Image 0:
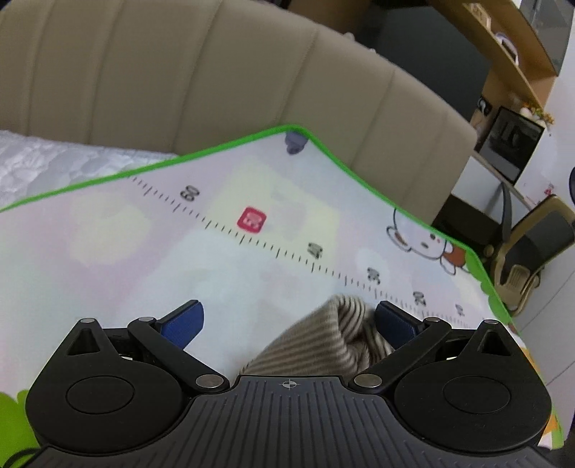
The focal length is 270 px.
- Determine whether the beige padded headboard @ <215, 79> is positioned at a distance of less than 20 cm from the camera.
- No.
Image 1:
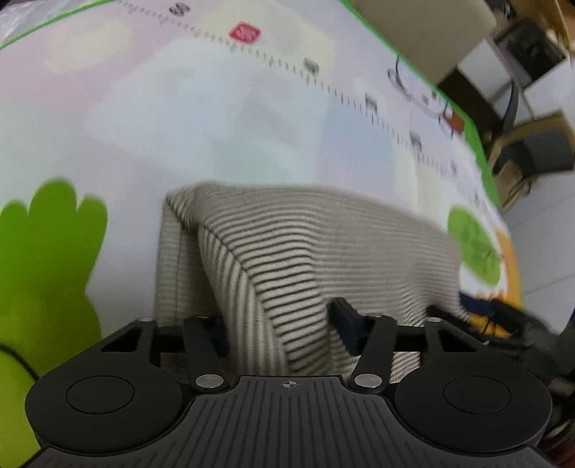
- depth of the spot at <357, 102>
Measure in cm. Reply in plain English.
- The estimated depth of the spot at <357, 102> from the camera is 32 cm.
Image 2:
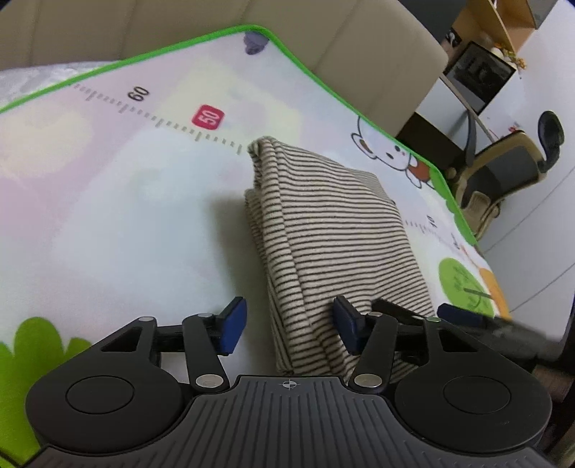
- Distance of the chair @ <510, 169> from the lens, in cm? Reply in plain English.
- The depth of the chair @ <510, 169> is 85 cm.
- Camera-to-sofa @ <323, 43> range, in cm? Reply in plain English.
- From the lens, the sofa @ <323, 43> is about 43 cm away.
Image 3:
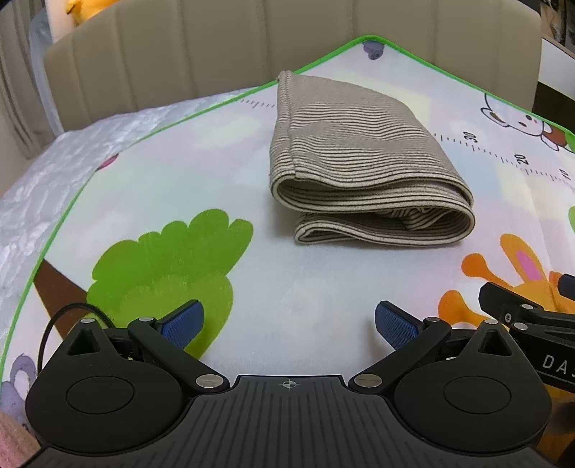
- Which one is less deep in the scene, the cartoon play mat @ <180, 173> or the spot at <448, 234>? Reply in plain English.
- Between the cartoon play mat @ <180, 173> and the spot at <448, 234>, the lens is nearest to the spot at <448, 234>.
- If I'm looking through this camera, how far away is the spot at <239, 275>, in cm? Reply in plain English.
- From the viewpoint of this photo, the spot at <239, 275> is 20 cm away.
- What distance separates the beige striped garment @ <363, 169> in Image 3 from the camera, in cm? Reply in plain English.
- Relative to the camera, the beige striped garment @ <363, 169> in Image 3 sits at a depth of 19 cm.
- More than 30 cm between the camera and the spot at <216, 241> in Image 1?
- No.
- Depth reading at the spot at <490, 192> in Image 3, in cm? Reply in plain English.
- The spot at <490, 192> in Image 3 sits 24 cm from the camera.
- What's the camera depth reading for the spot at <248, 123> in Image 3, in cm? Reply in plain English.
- The distance from the camera to the spot at <248, 123> in Image 3 comes out to 37 cm.
